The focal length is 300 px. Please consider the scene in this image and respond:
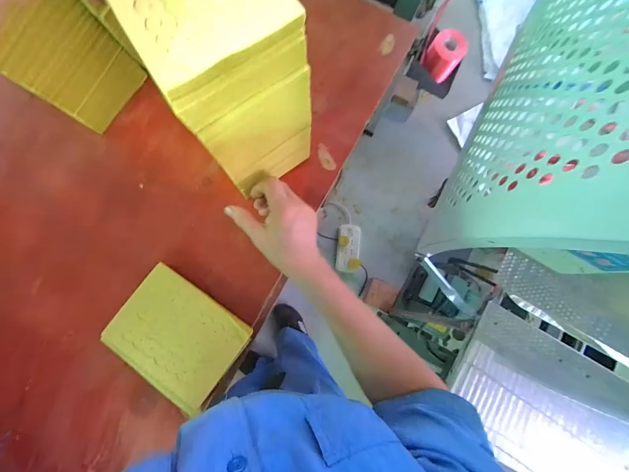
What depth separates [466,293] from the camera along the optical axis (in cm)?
100.6

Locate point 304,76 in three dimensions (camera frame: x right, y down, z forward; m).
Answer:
(-0.009, -0.145, 0.273)

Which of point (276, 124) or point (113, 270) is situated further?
point (113, 270)

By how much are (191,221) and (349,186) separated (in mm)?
1034

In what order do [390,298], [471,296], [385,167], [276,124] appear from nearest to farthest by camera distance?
[276,124] < [471,296] < [390,298] < [385,167]

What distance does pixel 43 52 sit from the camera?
1.136 ft

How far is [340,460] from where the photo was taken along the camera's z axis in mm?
250

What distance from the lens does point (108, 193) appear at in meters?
0.444

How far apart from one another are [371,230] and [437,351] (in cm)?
56.4

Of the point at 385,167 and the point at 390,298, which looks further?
the point at 385,167

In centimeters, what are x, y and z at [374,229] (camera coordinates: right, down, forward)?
(27.8, -3.1, 138.6)

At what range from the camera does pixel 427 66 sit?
4.043 ft

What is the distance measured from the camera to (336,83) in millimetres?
492

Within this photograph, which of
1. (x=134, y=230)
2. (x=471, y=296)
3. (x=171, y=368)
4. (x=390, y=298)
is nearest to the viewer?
(x=171, y=368)

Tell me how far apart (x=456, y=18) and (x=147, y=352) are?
207.8 centimetres

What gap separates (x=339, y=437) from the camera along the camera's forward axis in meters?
0.268

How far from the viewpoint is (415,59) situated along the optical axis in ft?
3.990

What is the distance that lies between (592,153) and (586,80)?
0.300 ft

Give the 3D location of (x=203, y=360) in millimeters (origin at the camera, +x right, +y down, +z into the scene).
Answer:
(-146, 164, 397)

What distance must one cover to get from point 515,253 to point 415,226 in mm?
372

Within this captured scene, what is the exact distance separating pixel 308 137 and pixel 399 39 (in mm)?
264

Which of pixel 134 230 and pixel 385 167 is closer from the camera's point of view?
pixel 134 230

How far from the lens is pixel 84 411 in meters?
0.402
